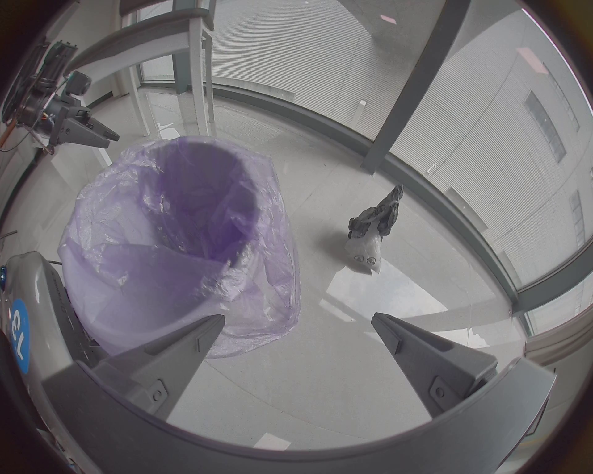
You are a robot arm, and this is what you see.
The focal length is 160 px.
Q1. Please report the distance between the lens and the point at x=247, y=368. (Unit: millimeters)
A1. 254 millimeters

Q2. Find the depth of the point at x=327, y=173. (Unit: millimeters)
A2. 540 millimeters

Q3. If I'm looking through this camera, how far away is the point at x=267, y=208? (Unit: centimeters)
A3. 14 centimeters

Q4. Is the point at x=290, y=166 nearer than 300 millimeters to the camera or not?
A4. no

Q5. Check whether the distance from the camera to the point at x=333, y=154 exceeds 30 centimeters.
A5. yes

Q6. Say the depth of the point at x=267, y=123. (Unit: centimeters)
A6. 66 centimeters

